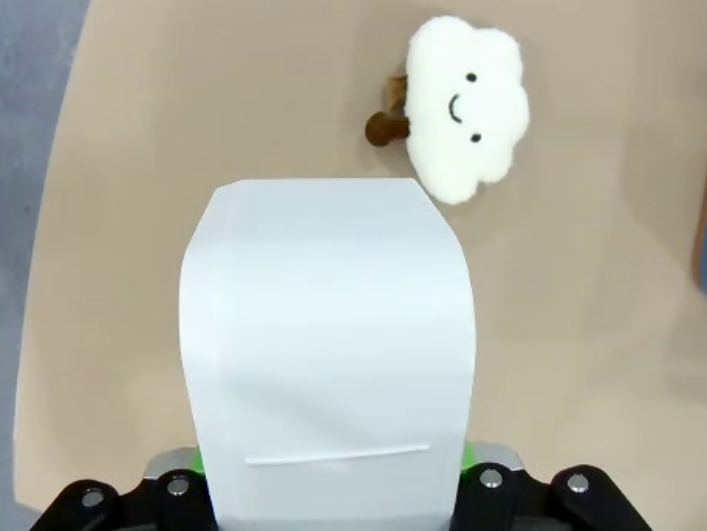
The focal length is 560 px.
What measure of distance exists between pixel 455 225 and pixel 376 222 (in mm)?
241

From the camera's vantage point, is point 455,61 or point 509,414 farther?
point 509,414

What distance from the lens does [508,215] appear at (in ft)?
1.10

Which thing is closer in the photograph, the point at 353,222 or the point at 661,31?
the point at 353,222

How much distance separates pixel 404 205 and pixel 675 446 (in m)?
0.42

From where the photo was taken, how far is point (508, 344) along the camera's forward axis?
0.35 m

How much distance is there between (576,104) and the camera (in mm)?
336

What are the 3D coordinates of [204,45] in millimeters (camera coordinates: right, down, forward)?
(-79, -120, 282)

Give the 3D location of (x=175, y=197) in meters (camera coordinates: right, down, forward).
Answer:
(-0.093, -0.036, 0.284)

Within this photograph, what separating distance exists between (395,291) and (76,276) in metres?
0.25

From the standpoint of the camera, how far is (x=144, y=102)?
0.905ft

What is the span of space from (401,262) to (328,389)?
0.02 metres

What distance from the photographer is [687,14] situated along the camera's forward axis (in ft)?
1.15

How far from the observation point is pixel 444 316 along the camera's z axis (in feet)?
0.28

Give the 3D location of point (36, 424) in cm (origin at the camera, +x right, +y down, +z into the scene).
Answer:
(-18.4, 9.5, 28.3)

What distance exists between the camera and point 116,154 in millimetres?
274

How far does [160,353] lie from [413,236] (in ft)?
0.79

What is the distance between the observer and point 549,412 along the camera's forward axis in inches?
14.20

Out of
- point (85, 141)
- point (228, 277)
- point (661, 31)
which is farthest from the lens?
point (661, 31)

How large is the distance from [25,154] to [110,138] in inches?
16.68

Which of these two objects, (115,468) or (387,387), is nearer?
(387,387)

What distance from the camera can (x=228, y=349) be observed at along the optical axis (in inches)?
3.21

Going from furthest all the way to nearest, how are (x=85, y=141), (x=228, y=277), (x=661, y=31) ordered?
(x=661, y=31), (x=85, y=141), (x=228, y=277)
